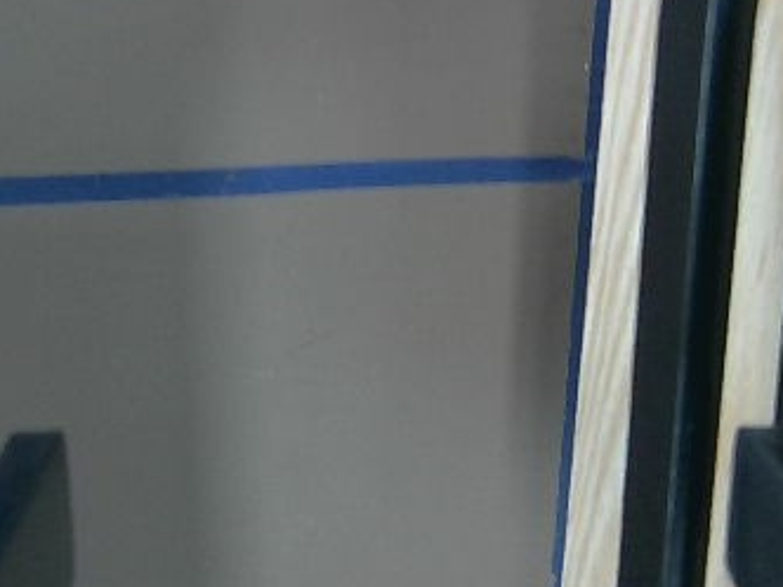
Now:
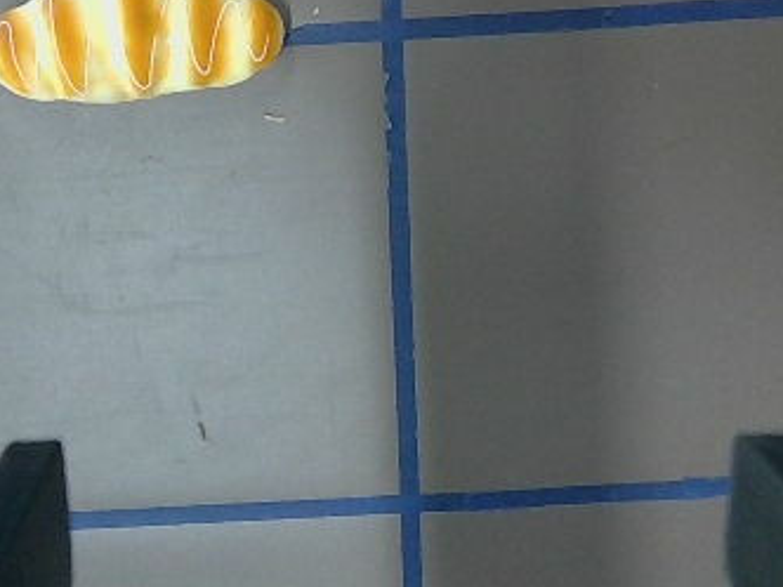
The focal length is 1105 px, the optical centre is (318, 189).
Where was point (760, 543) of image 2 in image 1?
on the gripper
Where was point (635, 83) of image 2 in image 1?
[265, 267]
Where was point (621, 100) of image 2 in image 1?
[246, 288]
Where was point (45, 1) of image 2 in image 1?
out of view
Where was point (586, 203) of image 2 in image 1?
[200, 418]
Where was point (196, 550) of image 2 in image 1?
out of view
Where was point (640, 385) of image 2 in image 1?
out of view
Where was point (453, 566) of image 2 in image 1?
out of view
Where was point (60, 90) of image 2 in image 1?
out of view
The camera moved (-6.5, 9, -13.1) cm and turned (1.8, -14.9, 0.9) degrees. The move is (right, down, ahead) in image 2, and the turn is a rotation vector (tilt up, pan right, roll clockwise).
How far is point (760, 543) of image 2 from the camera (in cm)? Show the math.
In image 1: it moves with the camera, so can't triangulate
Estimated depth: about 13.4 cm
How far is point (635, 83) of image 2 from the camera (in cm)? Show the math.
In image 1: (265, 267)
Lens distortion: small
Without the rotation = (265, 267) rotated by (-1.8, 14.9, -0.9) degrees = (558, 303)
Shift in y = 303 - 83 = 220 px
Pixels from centre = 303 - 189 = 114 px
Depth = (focal length * move down - pixels from centre * move ahead) / shift = (1105 * 9 - 114 * (-13.1)) / 220 = (9945 - (-1493.4)) / 220 = 11438.4 / 220 = 52.0 cm
